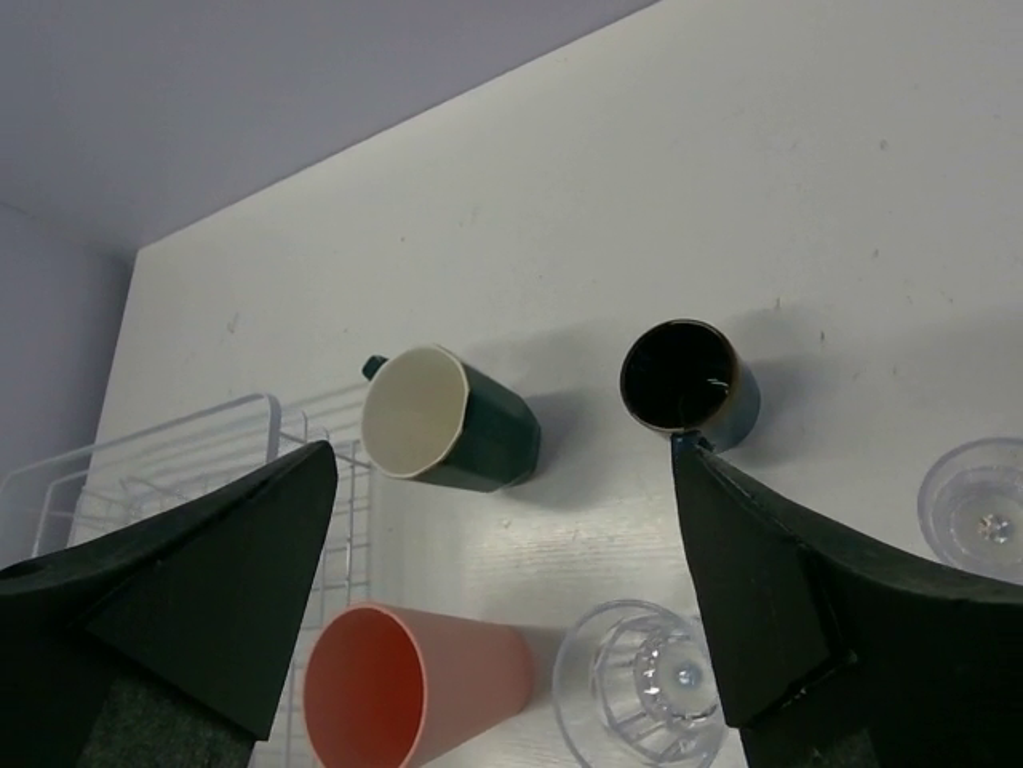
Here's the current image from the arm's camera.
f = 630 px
Query: How wide is the dark teal mug at column 441, row 424, so I know how far to open the claw?
Result: Just about 7.6 centimeters.
Query: Length of the dark teal mug at column 441, row 424?
Result: Around 11.9 centimeters long.
Query: What depth does the camera see the salmon-pink tumbler at column 406, row 684 at?
Result: I'd estimate 37.8 centimeters.
Query: From the camera's point of view, which is nearer: the dark teal mug at column 441, row 424 or the dish rack at column 66, row 500?
Result: The dark teal mug is nearer the lens.
